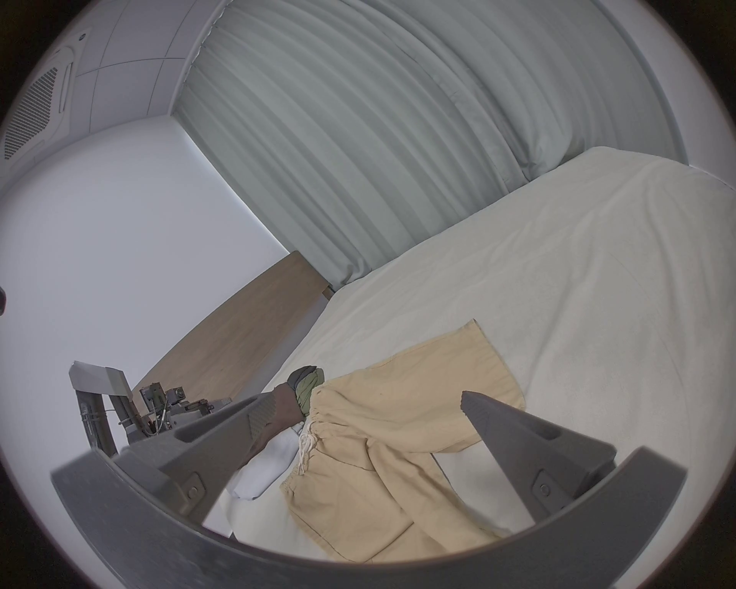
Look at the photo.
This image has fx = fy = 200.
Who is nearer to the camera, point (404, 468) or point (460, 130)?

point (404, 468)

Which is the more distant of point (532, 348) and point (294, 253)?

point (294, 253)

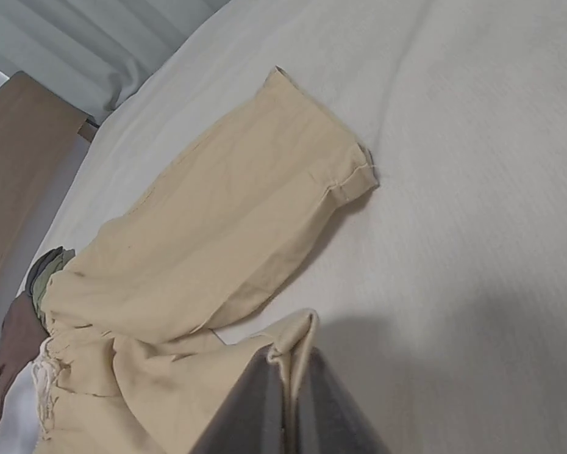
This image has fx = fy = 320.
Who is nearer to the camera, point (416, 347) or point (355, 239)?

point (416, 347)

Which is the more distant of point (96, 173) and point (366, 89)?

point (96, 173)

